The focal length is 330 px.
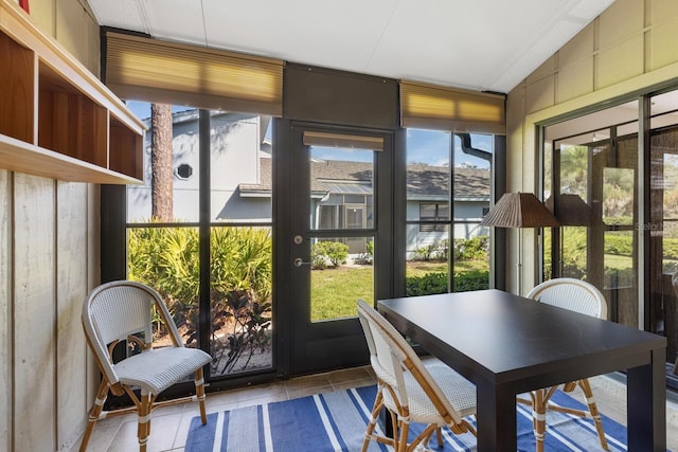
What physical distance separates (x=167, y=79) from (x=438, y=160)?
7.34 ft

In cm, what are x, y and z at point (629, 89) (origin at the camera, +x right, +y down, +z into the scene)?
(193, -91, 218)

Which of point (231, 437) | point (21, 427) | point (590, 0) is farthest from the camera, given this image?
point (590, 0)

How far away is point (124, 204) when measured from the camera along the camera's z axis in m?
2.21

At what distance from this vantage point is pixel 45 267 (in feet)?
5.09

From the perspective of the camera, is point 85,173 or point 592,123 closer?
point 85,173

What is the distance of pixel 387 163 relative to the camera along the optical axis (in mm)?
2824

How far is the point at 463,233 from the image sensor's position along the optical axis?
3105mm

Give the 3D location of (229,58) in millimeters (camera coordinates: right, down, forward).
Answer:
(-781, -1192, 2340)

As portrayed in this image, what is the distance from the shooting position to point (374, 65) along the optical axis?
2.63m

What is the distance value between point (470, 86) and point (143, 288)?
3081 millimetres

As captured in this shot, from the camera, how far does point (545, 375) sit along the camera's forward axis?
110 centimetres

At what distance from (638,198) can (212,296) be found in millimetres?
3034

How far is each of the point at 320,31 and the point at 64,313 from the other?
2.29 meters

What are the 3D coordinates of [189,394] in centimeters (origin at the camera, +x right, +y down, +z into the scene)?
(-106, 119, 231)

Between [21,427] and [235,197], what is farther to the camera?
[235,197]

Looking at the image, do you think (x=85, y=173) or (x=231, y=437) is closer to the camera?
(x=85, y=173)

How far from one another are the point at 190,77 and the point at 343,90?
3.76ft

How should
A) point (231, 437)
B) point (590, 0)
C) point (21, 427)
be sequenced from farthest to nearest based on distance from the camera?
1. point (590, 0)
2. point (231, 437)
3. point (21, 427)

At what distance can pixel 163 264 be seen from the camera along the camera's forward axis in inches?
92.2

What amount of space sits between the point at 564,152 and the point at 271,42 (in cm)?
250

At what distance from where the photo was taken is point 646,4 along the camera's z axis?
2.10m

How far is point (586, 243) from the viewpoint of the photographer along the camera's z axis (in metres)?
2.61
